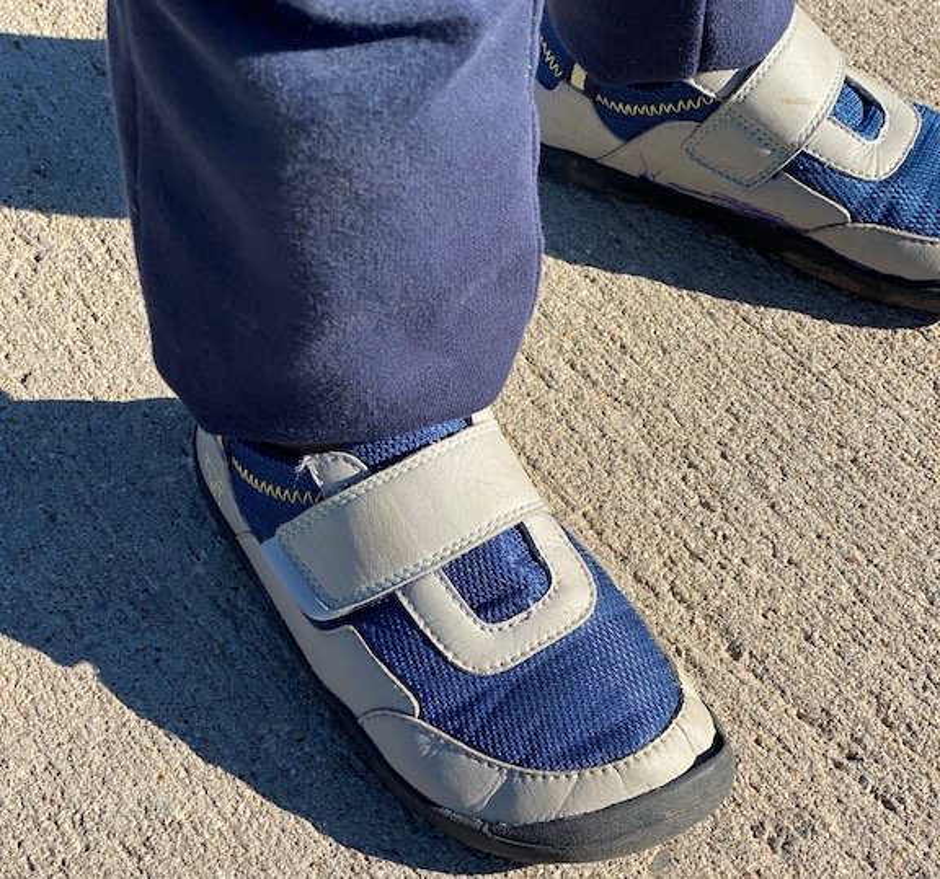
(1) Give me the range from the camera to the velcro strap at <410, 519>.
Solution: Around 489 millimetres
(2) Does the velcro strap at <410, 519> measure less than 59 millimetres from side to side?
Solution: Yes
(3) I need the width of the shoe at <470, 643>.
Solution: Around 78 millimetres
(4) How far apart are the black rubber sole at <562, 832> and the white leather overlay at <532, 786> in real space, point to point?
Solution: Around 14 millimetres
